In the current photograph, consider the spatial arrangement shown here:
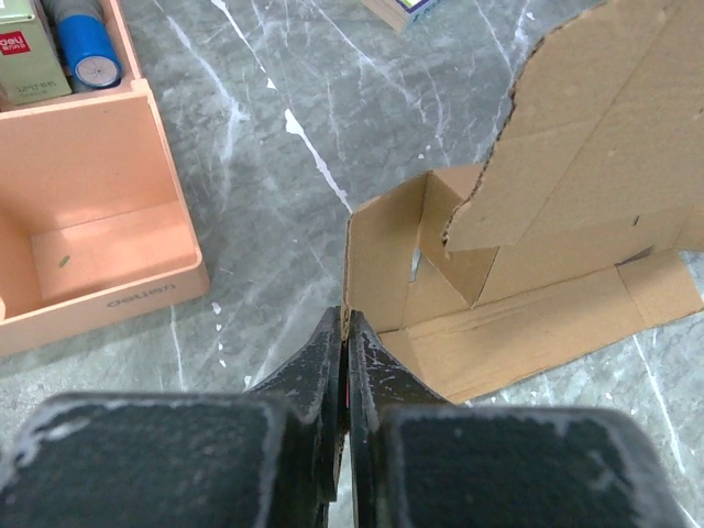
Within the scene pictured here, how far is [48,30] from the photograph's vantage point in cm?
24.3

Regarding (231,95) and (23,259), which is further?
(231,95)

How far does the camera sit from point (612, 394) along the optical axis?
0.877 ft

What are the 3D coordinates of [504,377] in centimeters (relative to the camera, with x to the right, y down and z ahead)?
(8.9, 6.4, 24.8)

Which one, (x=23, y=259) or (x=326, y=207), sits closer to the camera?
(x=23, y=259)

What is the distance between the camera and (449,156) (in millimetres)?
310

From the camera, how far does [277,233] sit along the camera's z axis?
261 mm

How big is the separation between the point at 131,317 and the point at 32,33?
0.155 m

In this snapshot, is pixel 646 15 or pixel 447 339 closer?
pixel 646 15

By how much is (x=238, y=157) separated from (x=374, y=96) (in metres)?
0.114

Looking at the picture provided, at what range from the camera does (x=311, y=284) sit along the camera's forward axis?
0.834ft

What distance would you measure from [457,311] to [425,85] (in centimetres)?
18.7

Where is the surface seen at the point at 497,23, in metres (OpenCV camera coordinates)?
(0.130, -0.215, 0.377)

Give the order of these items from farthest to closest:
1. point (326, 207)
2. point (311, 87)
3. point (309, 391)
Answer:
point (311, 87)
point (326, 207)
point (309, 391)

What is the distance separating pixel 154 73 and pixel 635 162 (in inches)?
11.23

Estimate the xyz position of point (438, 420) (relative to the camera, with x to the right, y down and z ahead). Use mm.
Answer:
(7, 11, 32)

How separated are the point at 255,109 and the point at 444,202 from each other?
0.176 m

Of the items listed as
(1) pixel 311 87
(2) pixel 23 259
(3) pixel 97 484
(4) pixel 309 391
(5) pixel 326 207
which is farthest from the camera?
(1) pixel 311 87

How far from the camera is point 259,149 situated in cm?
28.0

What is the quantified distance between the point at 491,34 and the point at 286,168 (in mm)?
231

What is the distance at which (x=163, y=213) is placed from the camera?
24.9cm

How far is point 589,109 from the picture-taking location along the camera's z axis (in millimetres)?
105

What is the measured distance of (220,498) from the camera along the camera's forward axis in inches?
1.13
